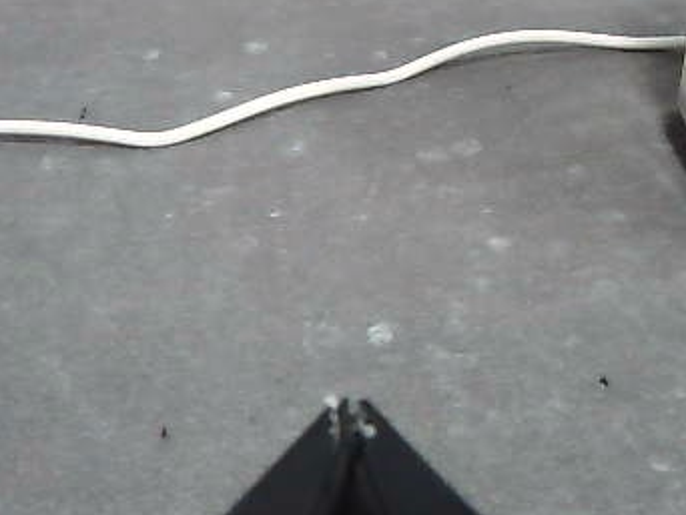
Between pixel (93, 477) and pixel (474, 165), which is further from where the shot was taken? Answer: Pixel (474, 165)
Between pixel (674, 471) and pixel (364, 215), which is further from where the shot was taken? Answer: Pixel (364, 215)
Between pixel (630, 239) and pixel (311, 403), which is further from where the shot was taken? Answer: Pixel (630, 239)
